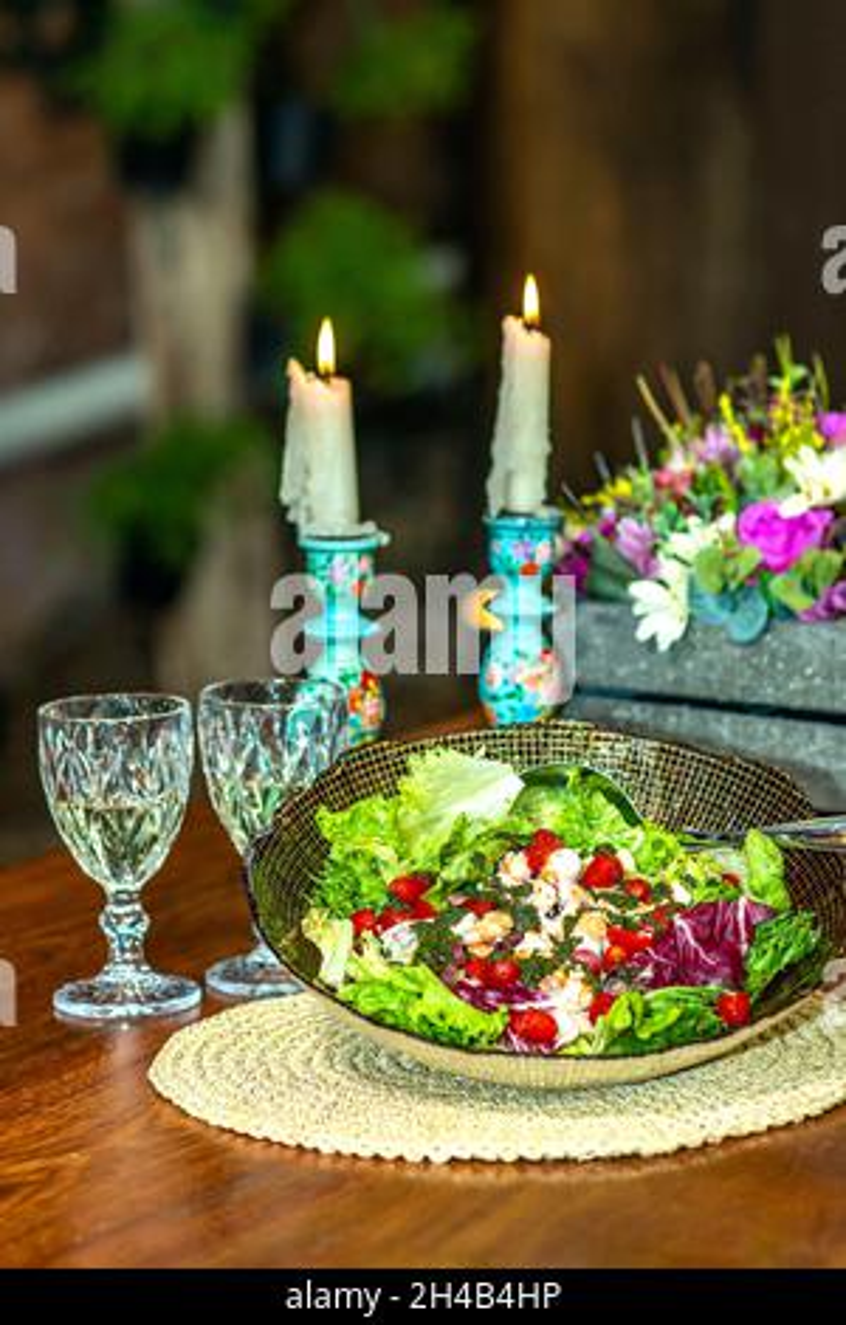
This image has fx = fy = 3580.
- larger of pair the painted floral candle holder near x=345, y=624 and the clear glass goblet near x=119, y=833: clear glass goblet
- object length the green salad (m): 0.25
- the white candle near x=523, y=413 grasp width (m): 0.03
- more distant of the green salad / the painted floral candle holder near x=345, y=624: painted floral candle holder
- the white candle near x=523, y=413 size along longest axis (m): 0.14
- the clear glass goblet near x=119, y=833 z distance from camera (m): 1.87
